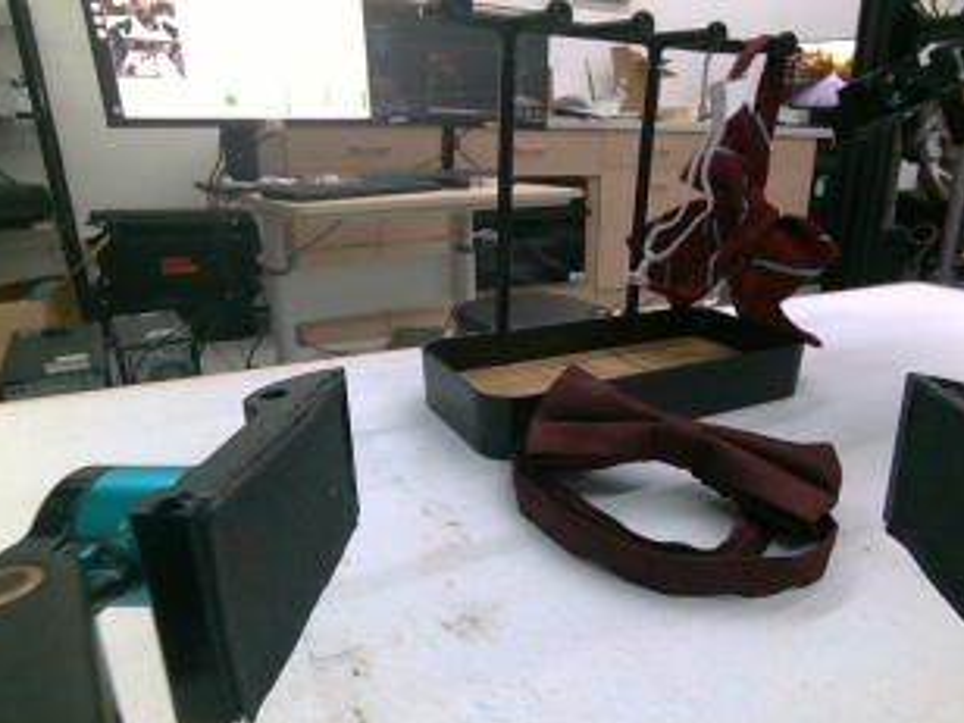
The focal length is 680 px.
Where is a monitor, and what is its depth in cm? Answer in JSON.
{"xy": [201, 61], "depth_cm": 142.9}
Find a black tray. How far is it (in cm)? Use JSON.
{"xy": [702, 386], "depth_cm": 34.1}
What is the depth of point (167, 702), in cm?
16.9
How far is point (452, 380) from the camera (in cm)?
31.4
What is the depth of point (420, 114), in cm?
185.0
